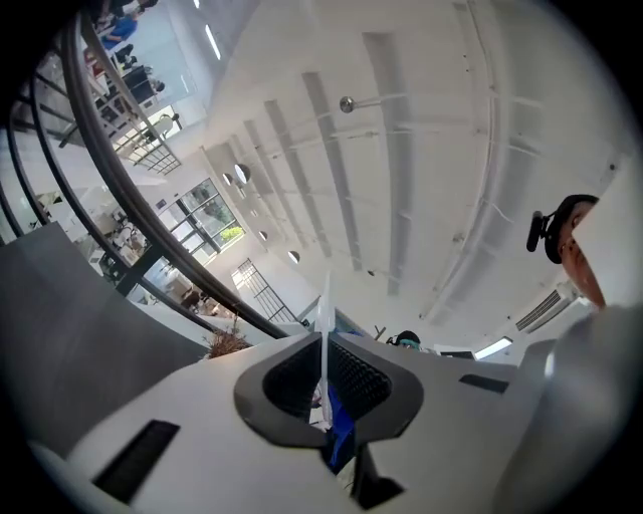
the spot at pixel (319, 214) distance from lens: 185.4 in.
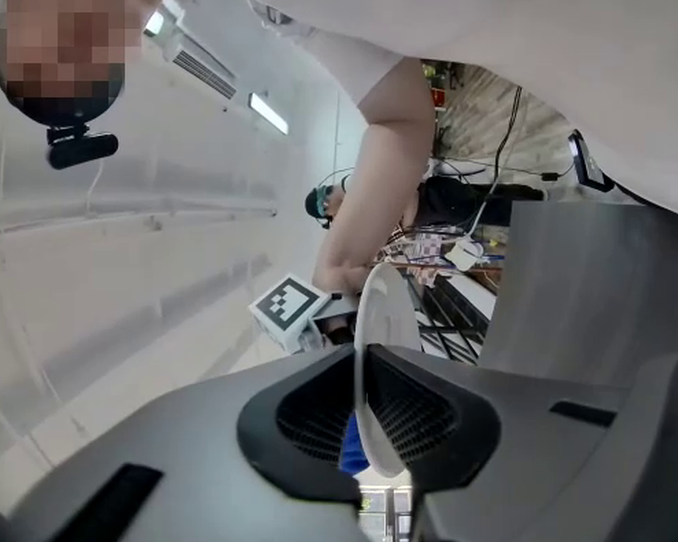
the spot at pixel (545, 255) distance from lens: 19.4 in.
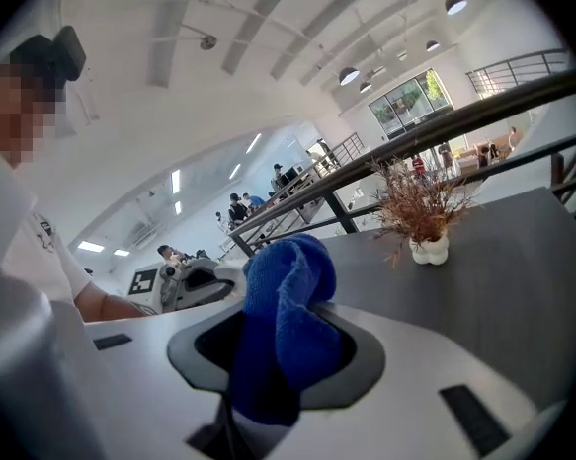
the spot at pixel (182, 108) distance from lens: 61.8 in.
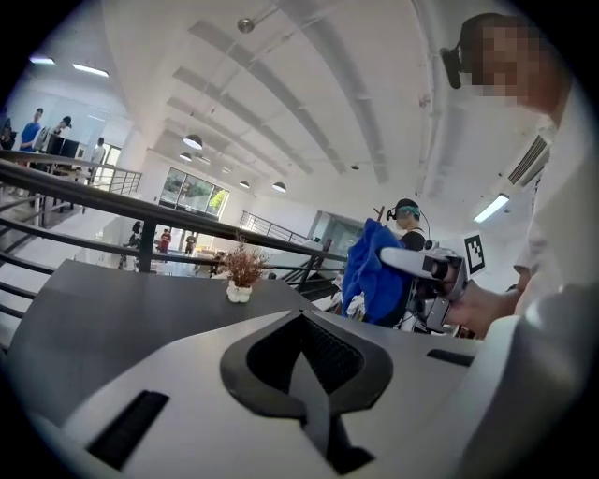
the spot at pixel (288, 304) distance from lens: 28.7 in.
